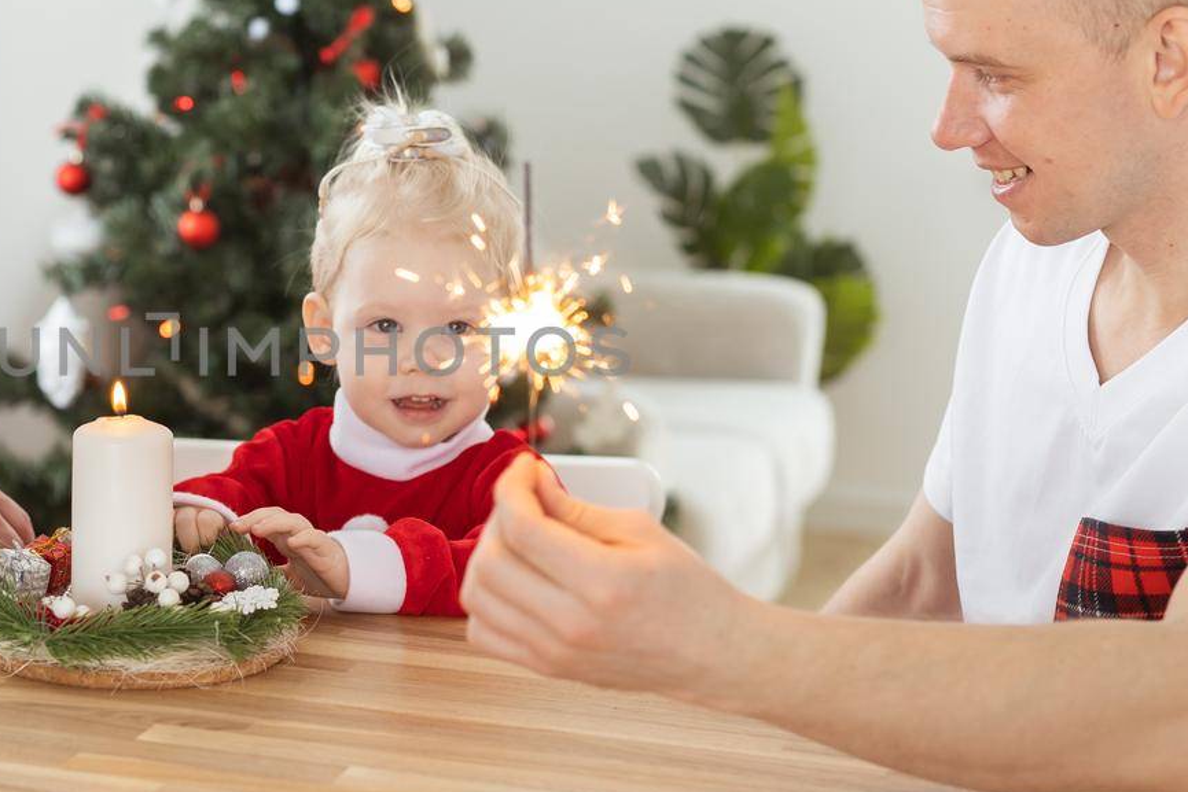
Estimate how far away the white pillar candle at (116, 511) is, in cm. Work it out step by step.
Edges: (117, 413), (116, 606)
Physical span ≈ 12.7 cm
Apparent span = sqrt((117 - 116)^2 + (606 - 413)^2) = 193 px
Focal length ≈ 2080 px
Distance from the camera = focal length * physical span / apparent span = 2080 * 12.7 / 193 = 136.9 cm
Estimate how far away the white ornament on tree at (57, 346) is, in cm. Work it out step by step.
Edges: (64, 295), (62, 410)
Physical span ≈ 20.2 cm
Apparent span = sqrt((64 - 62)^2 + (410 - 295)^2) = 115 px
Distance from the camera = focal length * physical span / apparent span = 2080 * 20.2 / 115 = 365.4 cm
